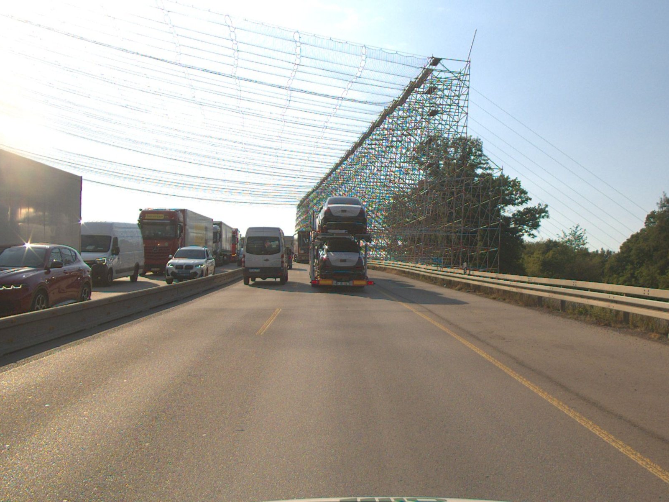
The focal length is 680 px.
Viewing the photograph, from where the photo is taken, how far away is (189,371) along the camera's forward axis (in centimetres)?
868

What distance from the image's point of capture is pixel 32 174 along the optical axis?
20138 millimetres

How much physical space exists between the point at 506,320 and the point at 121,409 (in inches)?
428

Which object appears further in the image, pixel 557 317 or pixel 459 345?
pixel 557 317

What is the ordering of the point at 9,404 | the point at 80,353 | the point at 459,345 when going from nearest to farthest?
the point at 9,404, the point at 80,353, the point at 459,345

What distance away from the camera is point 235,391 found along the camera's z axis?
24.4 ft

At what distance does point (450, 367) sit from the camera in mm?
9134

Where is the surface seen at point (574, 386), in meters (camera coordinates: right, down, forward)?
(2.81, 1.51, 7.84)

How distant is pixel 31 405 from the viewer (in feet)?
21.8

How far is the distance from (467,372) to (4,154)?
14.9 metres

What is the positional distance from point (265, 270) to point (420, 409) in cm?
2458

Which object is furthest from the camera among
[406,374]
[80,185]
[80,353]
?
[80,185]

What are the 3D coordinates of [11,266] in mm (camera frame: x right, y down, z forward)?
(-7182, 329, 15265)

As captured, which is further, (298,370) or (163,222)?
(163,222)

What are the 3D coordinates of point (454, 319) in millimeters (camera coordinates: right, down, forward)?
(2842, 1540, 15885)

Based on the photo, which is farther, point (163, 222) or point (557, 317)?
point (163, 222)

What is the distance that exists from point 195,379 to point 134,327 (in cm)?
623

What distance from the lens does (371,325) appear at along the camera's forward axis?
47.1ft

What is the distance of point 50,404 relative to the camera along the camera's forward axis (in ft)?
22.4

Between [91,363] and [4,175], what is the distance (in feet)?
36.5

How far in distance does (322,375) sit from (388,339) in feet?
13.2

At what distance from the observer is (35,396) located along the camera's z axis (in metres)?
7.18

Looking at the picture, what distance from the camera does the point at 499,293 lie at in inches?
951
